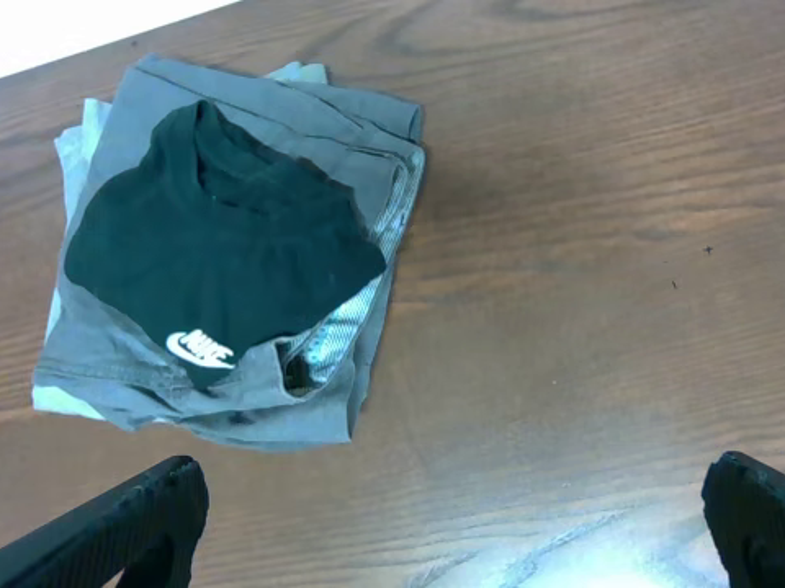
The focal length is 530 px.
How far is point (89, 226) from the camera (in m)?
0.359
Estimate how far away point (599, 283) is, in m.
0.408
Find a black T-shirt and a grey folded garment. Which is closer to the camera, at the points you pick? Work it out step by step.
Black T-shirt: pixel (216, 245), depth ≈ 34.4 cm
Grey folded garment: pixel (339, 157), depth ≈ 38.9 cm
Depths: 34.4 < 38.9
Answer: black T-shirt
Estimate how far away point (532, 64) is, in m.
0.461
